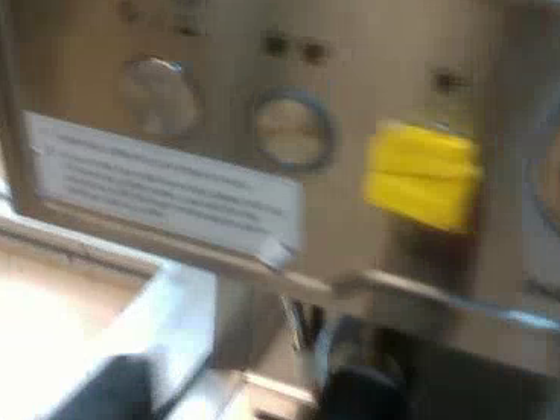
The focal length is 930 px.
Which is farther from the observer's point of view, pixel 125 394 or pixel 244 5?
pixel 244 5

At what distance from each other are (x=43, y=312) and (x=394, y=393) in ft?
1.153

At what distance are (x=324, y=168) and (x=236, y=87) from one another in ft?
0.082

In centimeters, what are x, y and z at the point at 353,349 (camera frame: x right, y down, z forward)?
(2.0, 3.7, 24.7)

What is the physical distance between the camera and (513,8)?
0.160m

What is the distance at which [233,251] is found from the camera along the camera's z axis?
22.2 centimetres

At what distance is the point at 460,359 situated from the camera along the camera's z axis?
0.876 ft

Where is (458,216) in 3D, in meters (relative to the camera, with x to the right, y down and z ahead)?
(0.036, 0.001, 0.186)

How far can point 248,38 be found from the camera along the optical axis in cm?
18.5

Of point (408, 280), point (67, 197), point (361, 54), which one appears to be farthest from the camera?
point (67, 197)

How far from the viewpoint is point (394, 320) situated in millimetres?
215

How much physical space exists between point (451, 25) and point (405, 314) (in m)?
0.074

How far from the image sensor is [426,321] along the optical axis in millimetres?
212

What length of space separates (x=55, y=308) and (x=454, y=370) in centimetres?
33.8

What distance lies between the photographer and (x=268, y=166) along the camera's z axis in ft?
0.664

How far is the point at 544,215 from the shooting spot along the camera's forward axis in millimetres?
183

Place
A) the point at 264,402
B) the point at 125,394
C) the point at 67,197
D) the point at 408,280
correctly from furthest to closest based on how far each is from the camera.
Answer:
the point at 264,402, the point at 67,197, the point at 408,280, the point at 125,394

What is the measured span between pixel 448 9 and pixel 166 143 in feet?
0.244

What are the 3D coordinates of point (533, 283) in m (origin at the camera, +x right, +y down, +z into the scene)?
(0.054, 0.016, 0.194)

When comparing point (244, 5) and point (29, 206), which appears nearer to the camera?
point (244, 5)

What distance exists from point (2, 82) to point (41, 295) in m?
0.360

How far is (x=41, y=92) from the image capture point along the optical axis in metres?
0.216

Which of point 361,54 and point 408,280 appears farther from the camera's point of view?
point 408,280
